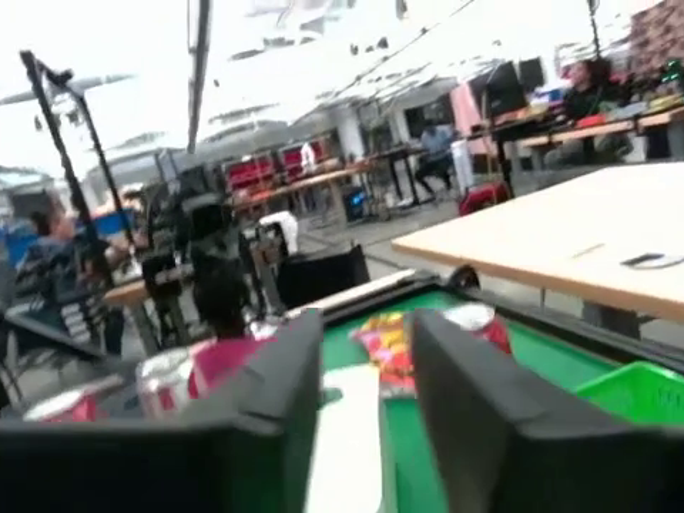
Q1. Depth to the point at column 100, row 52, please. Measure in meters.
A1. Roughly 4.425m from the viewpoint.

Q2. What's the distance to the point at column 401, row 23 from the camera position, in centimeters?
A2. Its depth is about 516.1cm.

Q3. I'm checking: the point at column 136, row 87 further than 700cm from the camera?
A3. No.

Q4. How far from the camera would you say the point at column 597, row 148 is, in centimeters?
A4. Depth: 363.7cm.

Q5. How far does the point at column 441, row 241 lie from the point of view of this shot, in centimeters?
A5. 109.8cm, roughly.

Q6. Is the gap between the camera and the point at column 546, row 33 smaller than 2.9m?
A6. No.

